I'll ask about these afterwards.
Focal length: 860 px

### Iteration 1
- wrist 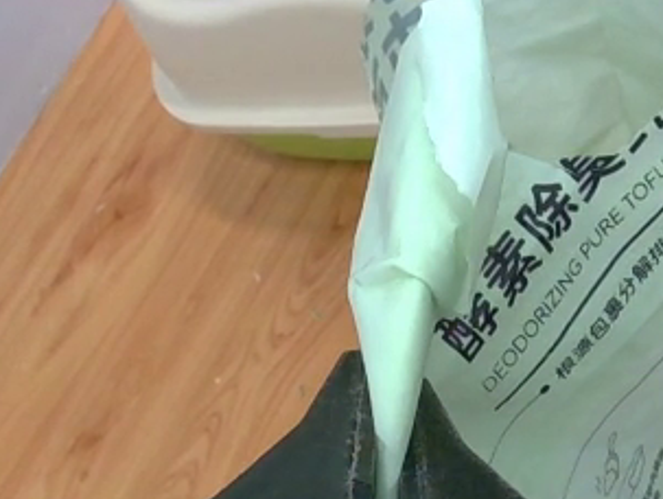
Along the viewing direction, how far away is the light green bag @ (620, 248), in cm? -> Roughly 17.0 cm from the viewpoint.
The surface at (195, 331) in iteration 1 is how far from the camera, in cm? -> I'd estimate 52.0 cm.

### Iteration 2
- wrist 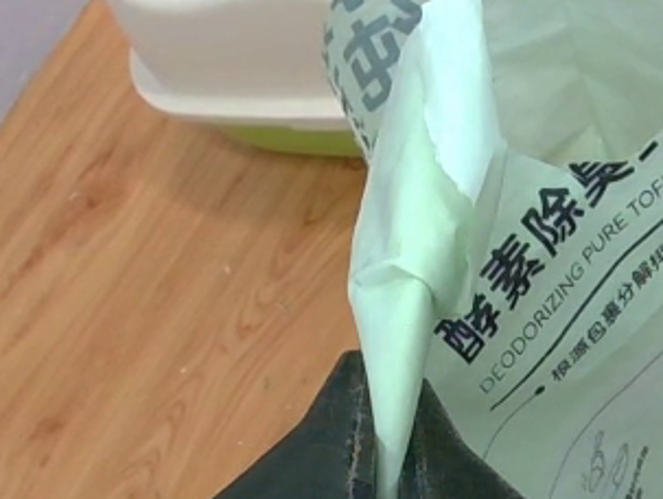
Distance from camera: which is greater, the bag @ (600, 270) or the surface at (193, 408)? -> The surface at (193, 408) is further away.
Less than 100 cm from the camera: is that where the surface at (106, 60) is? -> Yes.
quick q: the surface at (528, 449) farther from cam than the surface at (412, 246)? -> Yes.

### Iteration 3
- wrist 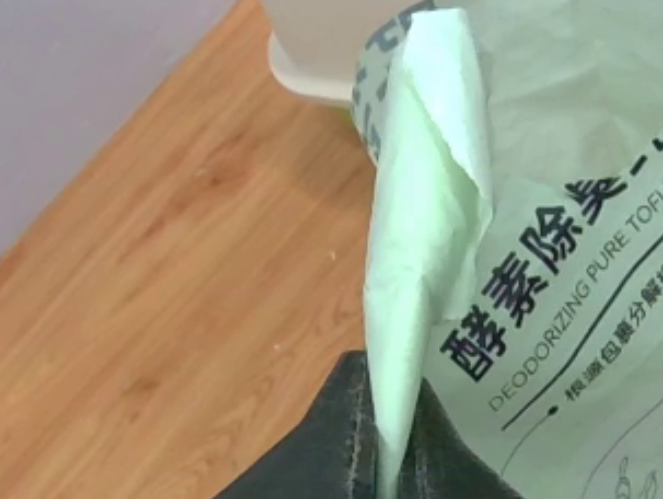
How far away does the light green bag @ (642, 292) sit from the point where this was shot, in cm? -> Approximately 17.4 cm.
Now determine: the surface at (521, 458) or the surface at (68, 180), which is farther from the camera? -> The surface at (68, 180) is more distant.
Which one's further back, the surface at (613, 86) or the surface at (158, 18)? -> The more distant is the surface at (158, 18).
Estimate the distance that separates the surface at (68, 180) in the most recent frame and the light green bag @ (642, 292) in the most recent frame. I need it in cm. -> They're about 61.9 cm apart.
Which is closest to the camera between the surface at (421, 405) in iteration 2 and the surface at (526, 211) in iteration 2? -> The surface at (421, 405) in iteration 2, I think.
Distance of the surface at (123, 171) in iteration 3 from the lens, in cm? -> 68.7 cm, roughly.
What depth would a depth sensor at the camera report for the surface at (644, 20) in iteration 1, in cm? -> About 17.9 cm from the camera.
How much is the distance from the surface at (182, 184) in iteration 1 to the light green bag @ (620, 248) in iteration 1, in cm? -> Looks like 44.4 cm.
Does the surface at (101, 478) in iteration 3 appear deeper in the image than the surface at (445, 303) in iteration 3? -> Yes.
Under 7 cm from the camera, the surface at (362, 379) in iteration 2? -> No.
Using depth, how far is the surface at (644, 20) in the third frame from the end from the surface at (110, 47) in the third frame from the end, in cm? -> Estimated: 58.1 cm.
